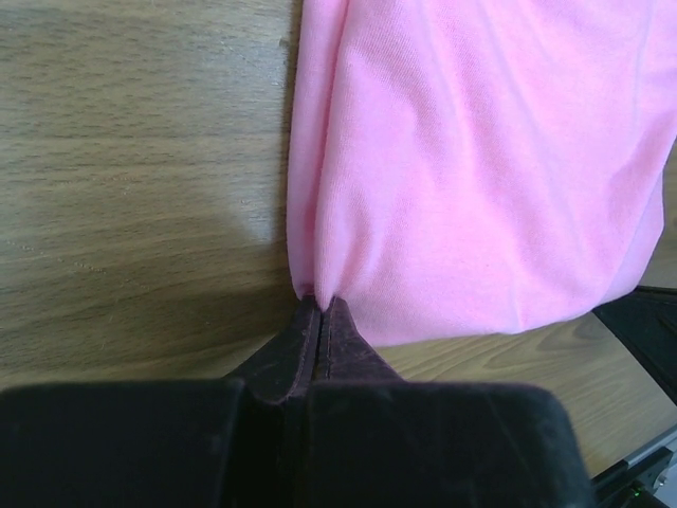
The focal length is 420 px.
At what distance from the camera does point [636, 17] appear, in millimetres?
About 167 mm.
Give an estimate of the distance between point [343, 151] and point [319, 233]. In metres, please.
About 0.026 m, straight-line.
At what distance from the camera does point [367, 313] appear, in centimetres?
14.6 cm.
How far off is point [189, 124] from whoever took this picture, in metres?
Point [189, 124] sits about 0.111 m away.
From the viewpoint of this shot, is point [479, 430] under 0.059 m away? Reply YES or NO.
YES
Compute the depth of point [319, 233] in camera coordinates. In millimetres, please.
Depth: 129 mm.
